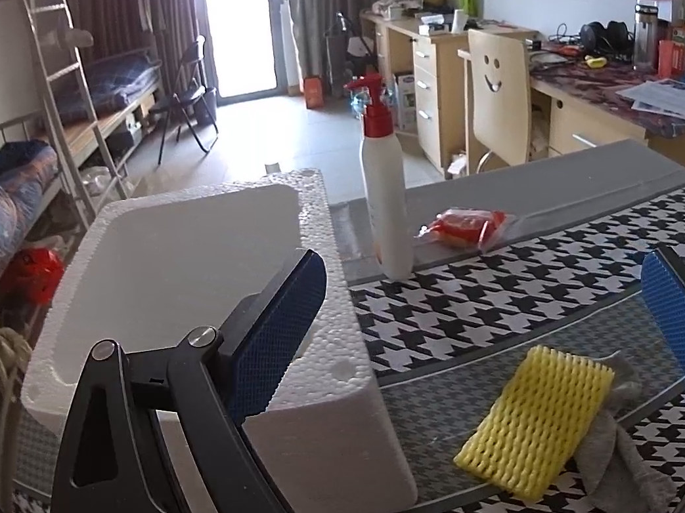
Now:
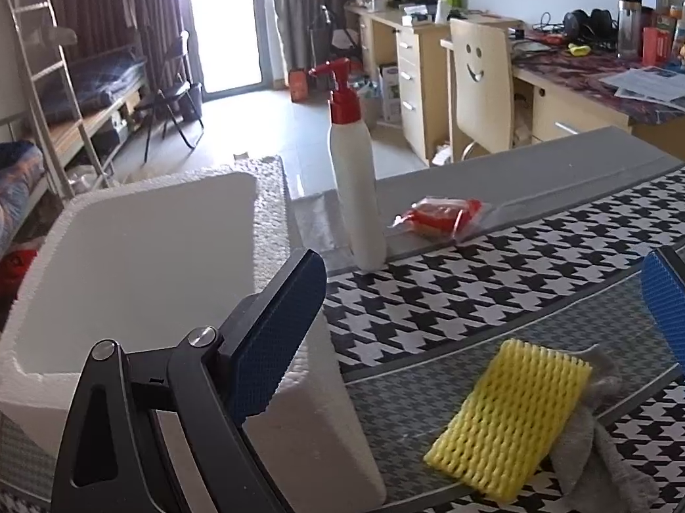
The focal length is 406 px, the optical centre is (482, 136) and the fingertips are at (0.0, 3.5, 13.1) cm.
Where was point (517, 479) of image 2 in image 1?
[544, 479]
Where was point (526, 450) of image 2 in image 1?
[552, 451]
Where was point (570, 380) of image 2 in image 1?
[594, 384]
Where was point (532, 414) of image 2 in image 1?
[558, 417]
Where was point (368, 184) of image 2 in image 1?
[398, 196]
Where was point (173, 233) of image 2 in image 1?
[210, 243]
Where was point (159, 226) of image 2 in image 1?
[195, 235]
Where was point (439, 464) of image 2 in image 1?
[469, 465]
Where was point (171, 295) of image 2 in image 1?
[206, 302]
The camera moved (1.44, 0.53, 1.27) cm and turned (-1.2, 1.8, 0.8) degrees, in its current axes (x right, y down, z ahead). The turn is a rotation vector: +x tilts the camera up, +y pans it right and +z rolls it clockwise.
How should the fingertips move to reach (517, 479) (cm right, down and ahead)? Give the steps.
In image 1: (544, 479)
Lens distortion: too large to triangulate
Estimated depth ~ 16.7 cm
Right of the camera ~ 2.0 cm
Down from the camera ~ 19.4 cm
Offset = (right, down, depth) - fingertips = (2.0, 19.4, 16.7) - (0.0, 3.5, 13.1) = (2.0, 15.9, 3.6) cm
Would closing now pinch that exact spot? no
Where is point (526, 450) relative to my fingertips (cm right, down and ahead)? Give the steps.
In image 1: (552, 451)
Lens distortion: too large to triangulate
Estimated depth ~ 18.3 cm
Right of the camera ~ 2.5 cm
Down from the camera ~ 18.3 cm
Offset = (right, down, depth) - fingertips = (2.5, 18.3, 18.3) - (0.0, 3.5, 13.1) = (2.5, 14.8, 5.2) cm
Would closing now pinch that exact spot? no
